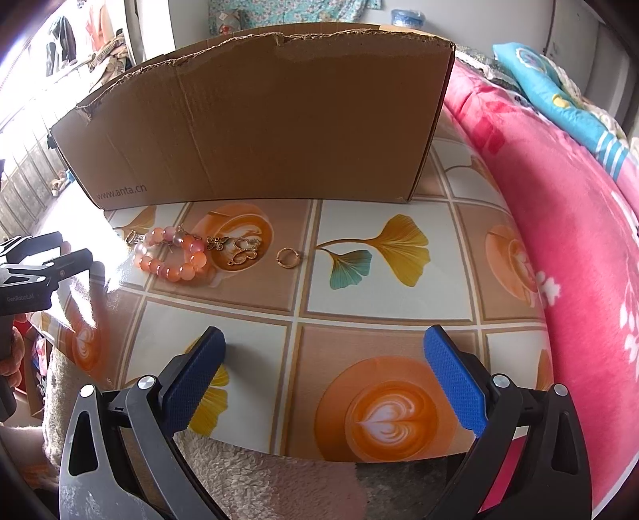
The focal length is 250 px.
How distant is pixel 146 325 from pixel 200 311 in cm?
4.0

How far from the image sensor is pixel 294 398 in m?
0.099

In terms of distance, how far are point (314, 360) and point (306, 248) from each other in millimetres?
65

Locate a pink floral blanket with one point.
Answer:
(559,240)

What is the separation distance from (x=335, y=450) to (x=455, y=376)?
0.061m

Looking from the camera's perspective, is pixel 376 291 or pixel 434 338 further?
pixel 376 291

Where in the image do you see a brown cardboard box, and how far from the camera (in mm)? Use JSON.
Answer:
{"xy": [259, 120], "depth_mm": 113}

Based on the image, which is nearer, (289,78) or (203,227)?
(289,78)

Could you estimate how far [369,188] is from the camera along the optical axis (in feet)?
0.507

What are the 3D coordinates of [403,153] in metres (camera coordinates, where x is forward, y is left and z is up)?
(0.129, -0.045, 0.064)

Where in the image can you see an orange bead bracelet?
[172,256]

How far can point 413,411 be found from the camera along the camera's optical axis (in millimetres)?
95

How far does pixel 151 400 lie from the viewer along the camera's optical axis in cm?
5.4

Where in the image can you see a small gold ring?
(288, 257)

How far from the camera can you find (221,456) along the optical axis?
0.089 m

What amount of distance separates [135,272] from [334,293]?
5.47 inches

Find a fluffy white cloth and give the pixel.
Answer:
(259, 480)

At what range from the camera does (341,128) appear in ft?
0.385

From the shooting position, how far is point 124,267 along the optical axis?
0.135 metres

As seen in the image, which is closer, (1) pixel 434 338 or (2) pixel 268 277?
(1) pixel 434 338

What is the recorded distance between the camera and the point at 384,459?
0.083m

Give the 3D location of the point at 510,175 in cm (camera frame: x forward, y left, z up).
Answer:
(21.2, -21.1, 10.1)
